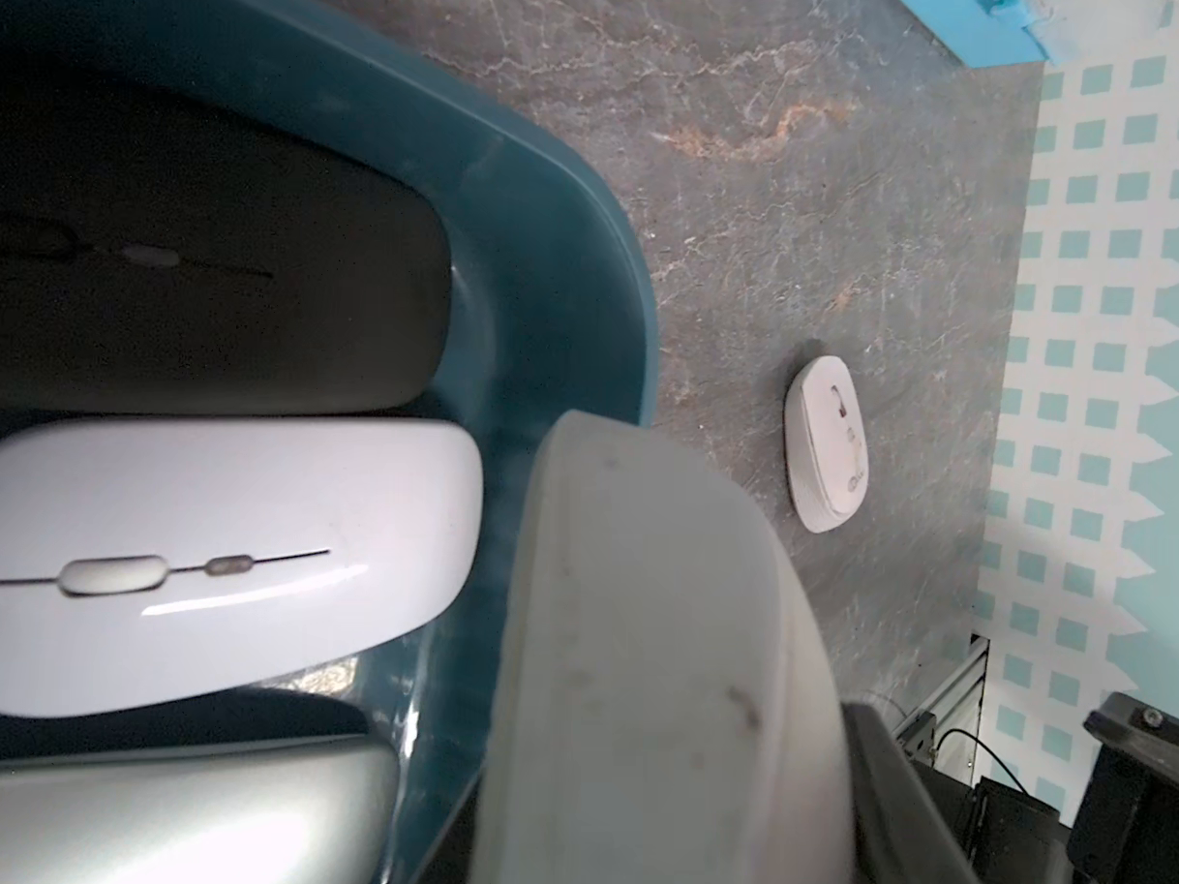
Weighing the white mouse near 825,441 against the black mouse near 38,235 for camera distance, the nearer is the black mouse.
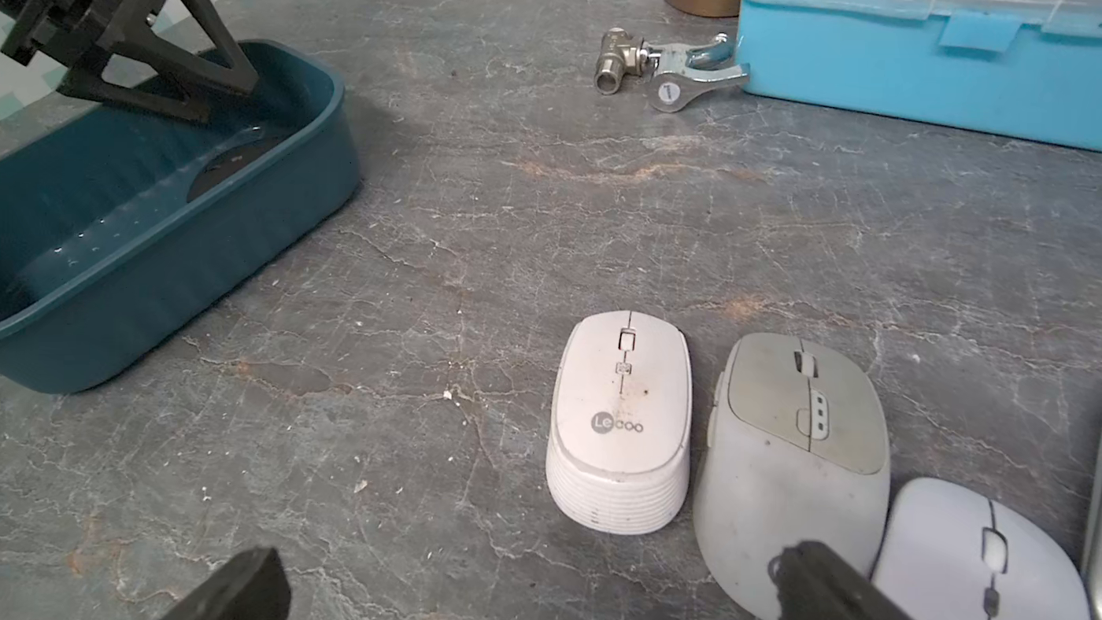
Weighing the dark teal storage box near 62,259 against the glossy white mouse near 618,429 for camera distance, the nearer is the glossy white mouse.
